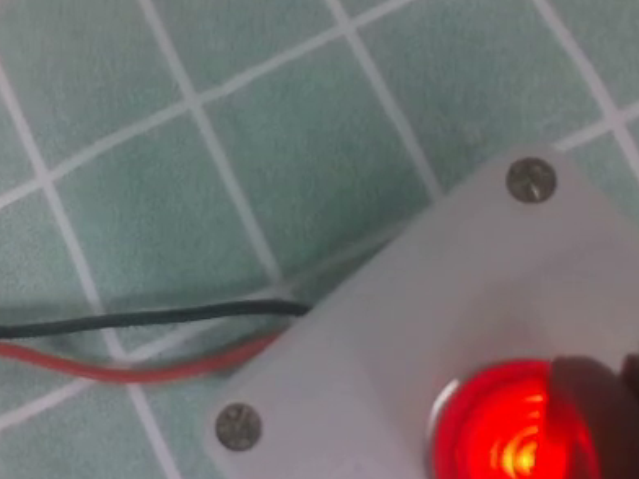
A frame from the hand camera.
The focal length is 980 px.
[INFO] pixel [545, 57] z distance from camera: 227 millimetres
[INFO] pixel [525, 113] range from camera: 225 millimetres
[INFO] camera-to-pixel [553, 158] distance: 156 millimetres
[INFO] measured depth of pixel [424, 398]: 150 millimetres
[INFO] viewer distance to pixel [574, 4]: 228 millimetres
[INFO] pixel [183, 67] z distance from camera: 233 millimetres
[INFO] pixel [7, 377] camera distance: 223 millimetres
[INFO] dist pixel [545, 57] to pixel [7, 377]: 142 millimetres
